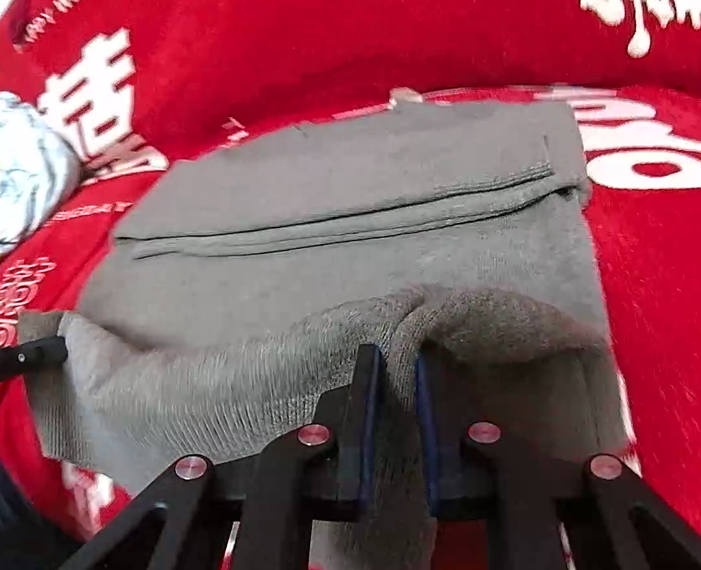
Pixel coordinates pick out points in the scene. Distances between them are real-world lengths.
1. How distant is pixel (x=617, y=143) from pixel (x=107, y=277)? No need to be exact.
About 47 cm
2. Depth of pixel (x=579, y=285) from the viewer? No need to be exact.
About 17 cm
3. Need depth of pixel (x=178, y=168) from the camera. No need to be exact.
About 44 cm
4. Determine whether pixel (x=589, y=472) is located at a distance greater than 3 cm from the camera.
Yes
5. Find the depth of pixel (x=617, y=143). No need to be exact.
About 26 cm
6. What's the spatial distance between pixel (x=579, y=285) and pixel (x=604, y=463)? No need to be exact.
About 13 cm
